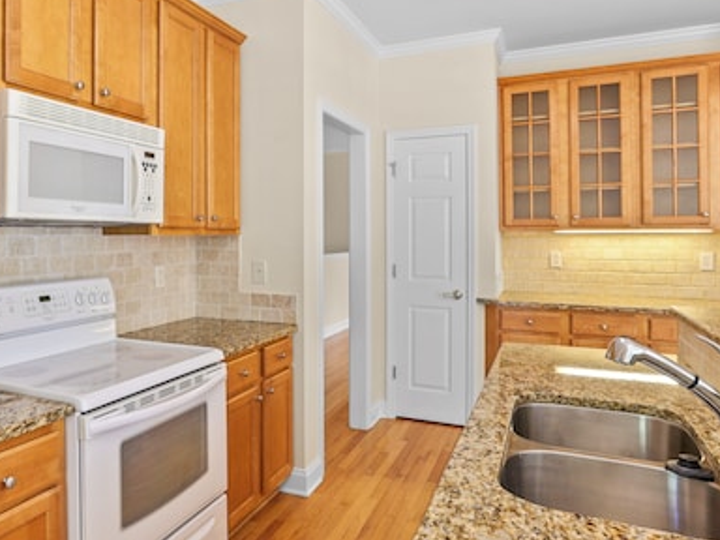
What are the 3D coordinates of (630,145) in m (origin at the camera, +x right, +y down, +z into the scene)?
(1.70, -0.81, 3.97)

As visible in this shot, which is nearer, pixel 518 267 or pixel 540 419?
pixel 540 419

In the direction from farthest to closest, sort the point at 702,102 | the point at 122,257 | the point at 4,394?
the point at 702,102 → the point at 122,257 → the point at 4,394

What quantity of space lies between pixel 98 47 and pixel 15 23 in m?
0.36

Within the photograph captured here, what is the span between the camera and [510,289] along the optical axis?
4497 millimetres

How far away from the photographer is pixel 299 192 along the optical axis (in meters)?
2.90

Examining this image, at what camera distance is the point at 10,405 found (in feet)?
4.85

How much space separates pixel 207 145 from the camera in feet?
8.90

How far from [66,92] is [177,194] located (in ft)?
2.37

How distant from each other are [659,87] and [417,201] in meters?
1.64

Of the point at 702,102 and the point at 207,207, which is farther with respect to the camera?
the point at 702,102

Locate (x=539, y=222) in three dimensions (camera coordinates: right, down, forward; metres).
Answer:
(1.18, -0.33, 4.12)

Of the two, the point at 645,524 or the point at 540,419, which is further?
the point at 540,419

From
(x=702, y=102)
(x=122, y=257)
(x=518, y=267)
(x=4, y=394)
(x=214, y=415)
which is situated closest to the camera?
(x=4, y=394)

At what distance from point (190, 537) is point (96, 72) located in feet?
5.65

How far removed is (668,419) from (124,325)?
211 cm

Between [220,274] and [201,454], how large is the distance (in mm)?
1218

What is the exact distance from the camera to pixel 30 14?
1708 millimetres

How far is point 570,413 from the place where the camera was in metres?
1.71

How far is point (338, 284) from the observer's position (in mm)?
7928

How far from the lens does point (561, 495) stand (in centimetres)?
138

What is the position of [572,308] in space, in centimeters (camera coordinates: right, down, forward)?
(128, 23, 379)

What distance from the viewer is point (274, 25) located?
293 cm
